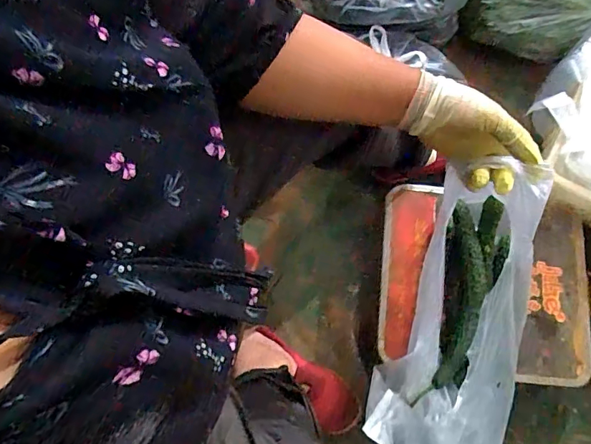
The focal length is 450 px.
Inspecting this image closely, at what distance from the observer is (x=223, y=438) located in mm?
427

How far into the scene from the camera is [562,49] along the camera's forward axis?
0.817m

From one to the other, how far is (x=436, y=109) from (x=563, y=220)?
48.0 cm

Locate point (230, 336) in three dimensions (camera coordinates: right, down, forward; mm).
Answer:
(-35, 61, 254)

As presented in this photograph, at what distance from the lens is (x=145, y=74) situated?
20.7 centimetres

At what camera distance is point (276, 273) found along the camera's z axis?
81.1 cm

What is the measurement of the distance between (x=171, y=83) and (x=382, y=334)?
58.4 cm

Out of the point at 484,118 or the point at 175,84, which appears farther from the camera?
the point at 484,118

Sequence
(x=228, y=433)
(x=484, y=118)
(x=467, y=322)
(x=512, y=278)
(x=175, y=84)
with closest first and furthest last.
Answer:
(x=175, y=84)
(x=484, y=118)
(x=228, y=433)
(x=512, y=278)
(x=467, y=322)

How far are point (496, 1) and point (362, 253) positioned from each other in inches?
21.50

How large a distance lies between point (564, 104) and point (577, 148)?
0.075m

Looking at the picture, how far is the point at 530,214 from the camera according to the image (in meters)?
0.469

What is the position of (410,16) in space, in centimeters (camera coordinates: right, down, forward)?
(20.4, -36.7, 74.7)

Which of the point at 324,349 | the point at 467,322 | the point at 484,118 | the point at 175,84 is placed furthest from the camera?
the point at 324,349

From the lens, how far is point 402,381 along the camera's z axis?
1.963ft

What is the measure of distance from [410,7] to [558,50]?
1.120ft

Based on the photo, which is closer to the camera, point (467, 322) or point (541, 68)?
point (467, 322)

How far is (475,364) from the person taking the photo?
50.6 cm

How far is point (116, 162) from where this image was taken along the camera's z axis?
0.640 feet

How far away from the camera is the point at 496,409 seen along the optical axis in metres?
0.600

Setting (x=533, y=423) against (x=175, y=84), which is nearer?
(x=175, y=84)

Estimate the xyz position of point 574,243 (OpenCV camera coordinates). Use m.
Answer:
(0.471, 0.036, 0.722)

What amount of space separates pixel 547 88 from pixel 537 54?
195 millimetres
